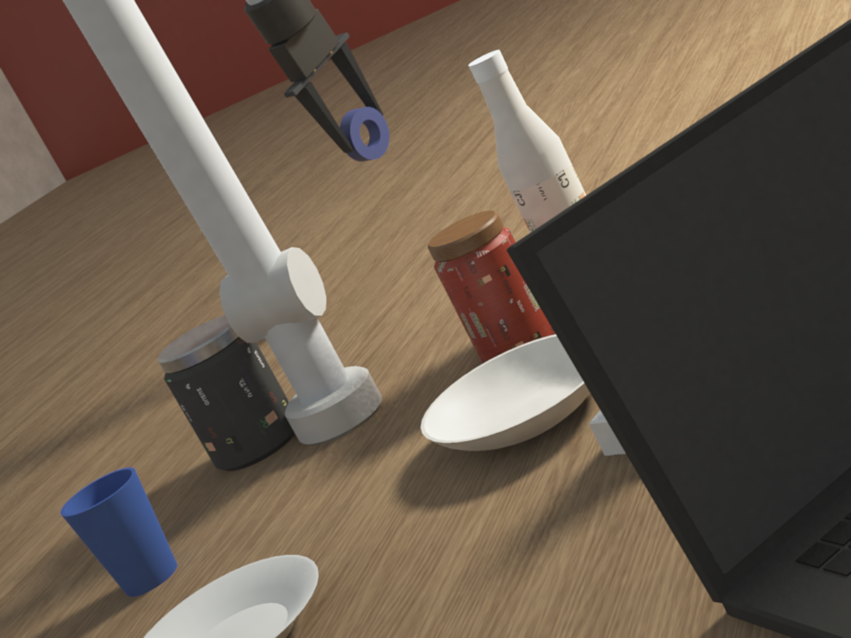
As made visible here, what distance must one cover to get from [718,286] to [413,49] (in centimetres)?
317.6

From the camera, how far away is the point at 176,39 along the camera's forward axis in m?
4.90

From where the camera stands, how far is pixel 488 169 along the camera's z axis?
1930 millimetres

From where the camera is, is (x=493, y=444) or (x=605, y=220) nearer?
(x=605, y=220)

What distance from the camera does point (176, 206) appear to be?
312.5cm

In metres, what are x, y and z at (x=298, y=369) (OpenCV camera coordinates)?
(-0.112, 0.044, 1.206)

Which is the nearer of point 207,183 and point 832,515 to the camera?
point 832,515

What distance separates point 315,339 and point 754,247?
55.7cm

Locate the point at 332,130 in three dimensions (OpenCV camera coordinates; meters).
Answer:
(-0.105, -0.212, 1.544)

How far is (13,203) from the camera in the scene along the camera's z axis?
5055mm

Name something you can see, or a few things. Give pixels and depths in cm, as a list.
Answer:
- jar (227, 395): 122.6 cm
- bowl (507, 399): 109.0 cm

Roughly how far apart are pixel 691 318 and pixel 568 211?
87 millimetres

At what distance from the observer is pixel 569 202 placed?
1214 mm

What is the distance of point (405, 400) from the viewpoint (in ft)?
4.00

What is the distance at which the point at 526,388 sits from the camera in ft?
3.58

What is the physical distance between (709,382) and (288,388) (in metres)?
0.77

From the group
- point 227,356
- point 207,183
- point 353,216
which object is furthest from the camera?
point 353,216

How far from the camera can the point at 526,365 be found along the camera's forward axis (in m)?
1.10
